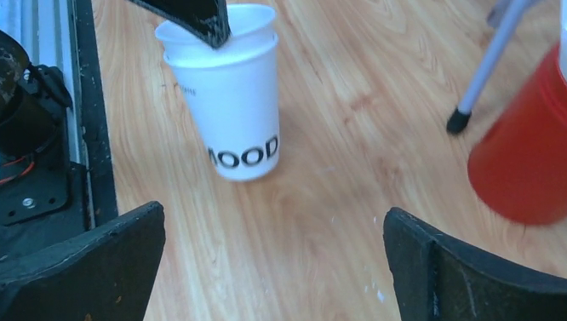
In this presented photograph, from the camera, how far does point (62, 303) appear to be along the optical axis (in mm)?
82

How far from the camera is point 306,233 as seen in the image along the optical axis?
13.65 inches

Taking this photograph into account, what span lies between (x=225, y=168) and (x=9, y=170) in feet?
0.829

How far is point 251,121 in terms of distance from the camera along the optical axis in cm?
28.2

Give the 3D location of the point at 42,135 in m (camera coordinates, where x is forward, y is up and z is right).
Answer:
(0.387, 0.026, -0.255)

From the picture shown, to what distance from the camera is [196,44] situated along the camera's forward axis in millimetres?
240

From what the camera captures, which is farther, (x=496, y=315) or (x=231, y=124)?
(x=231, y=124)

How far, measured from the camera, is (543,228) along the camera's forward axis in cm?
33.5

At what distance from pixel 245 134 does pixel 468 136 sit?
248 millimetres

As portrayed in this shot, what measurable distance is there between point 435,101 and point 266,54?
23.9 centimetres

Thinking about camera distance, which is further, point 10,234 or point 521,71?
point 521,71

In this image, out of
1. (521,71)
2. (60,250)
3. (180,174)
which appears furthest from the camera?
(521,71)

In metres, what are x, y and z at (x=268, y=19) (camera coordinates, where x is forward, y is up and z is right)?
(0.253, 0.097, -0.010)

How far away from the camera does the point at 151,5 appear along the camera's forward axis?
0.199m

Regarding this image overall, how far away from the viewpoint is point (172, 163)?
392 mm

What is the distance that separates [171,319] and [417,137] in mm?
301

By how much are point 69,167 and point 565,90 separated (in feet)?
1.455

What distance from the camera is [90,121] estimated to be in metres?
0.449

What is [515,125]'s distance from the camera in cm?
28.7

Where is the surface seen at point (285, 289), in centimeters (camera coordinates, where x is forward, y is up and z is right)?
(32.4, -11.5, 0.2)

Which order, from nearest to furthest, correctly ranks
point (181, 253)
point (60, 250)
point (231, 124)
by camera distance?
point (60, 250) < point (231, 124) < point (181, 253)

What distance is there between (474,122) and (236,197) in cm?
26.9

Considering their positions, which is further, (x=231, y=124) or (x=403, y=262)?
(x=231, y=124)
